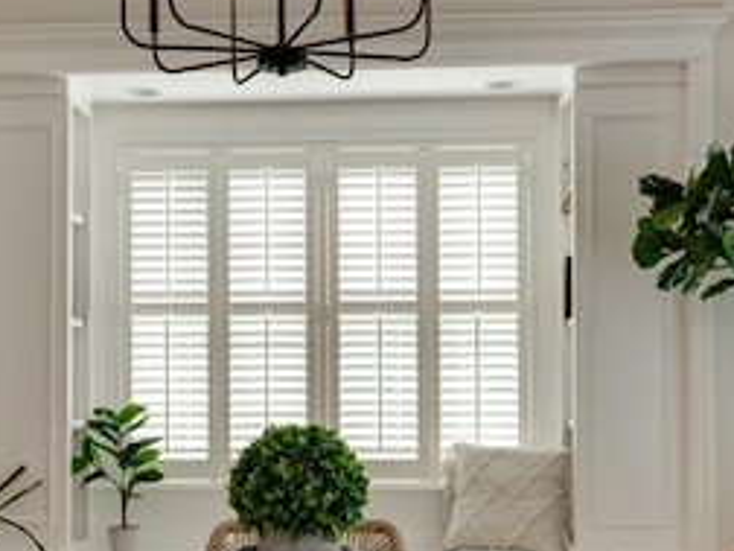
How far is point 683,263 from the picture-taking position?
5.04 metres

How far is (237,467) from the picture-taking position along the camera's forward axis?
2.78 meters

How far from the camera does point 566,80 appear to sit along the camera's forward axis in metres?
5.82

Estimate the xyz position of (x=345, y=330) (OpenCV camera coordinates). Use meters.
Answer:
(-0.09, 0.23, 6.21)

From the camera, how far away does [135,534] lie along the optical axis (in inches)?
226

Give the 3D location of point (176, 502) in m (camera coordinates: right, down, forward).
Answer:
(-0.79, 0.94, 6.12)

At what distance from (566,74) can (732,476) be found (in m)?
1.59

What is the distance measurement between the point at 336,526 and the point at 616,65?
3.19 m

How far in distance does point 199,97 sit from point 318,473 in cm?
360

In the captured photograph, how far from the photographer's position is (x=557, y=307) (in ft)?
20.2

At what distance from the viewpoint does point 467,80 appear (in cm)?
584

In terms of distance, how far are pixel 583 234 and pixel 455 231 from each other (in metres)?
0.83

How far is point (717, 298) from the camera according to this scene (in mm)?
5459

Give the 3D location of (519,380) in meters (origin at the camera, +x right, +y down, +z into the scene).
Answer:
(0.62, 0.43, 6.19)

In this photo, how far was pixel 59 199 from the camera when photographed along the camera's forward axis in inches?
219

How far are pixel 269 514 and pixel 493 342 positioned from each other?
358 cm

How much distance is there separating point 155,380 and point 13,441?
2.84 feet

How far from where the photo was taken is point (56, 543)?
5453 millimetres
